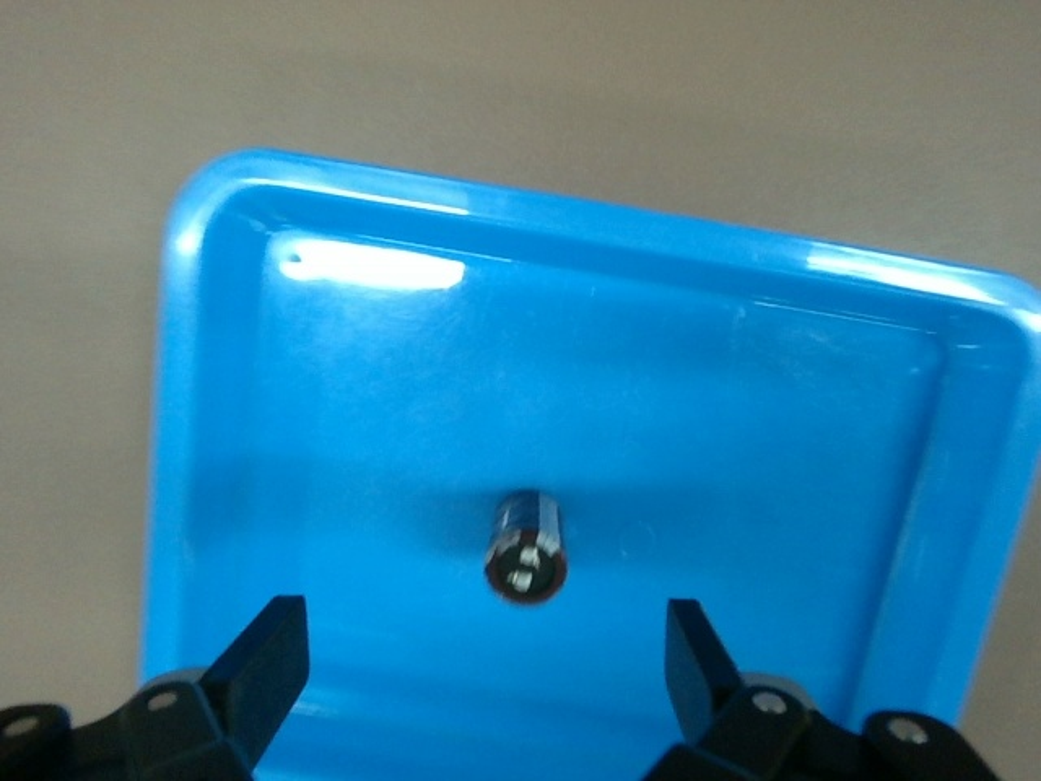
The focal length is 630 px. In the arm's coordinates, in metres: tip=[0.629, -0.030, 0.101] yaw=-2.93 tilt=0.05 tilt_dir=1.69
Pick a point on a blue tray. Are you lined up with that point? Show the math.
Blue tray: pixel (778, 430)
Where the gripper would land: (496, 553)
Error right in the image: about 0.116 m
Error up in the image: about 0.033 m
Image right, in the arm's axes = (cos(yaw), sin(yaw)) = (cos(-2.93), sin(-2.93)) = (-0.978, -0.210)
Image up, in the arm's axes = (-sin(yaw), cos(yaw)) = (0.210, -0.978)
Move = error right * image right + error up * image up = 0.116 * (-0.978, -0.210) + 0.033 * (0.210, -0.978) = (-0.107, -0.057) m
New position = tip + move = (0.629, -0.030) + (-0.107, -0.057) = (0.522, -0.087) m
Length of the move = sqrt((-0.107)^2 + (-0.057)^2) = 0.121 m
Lined up (within 0.02 m)? 0.121 >= 0.02, so no
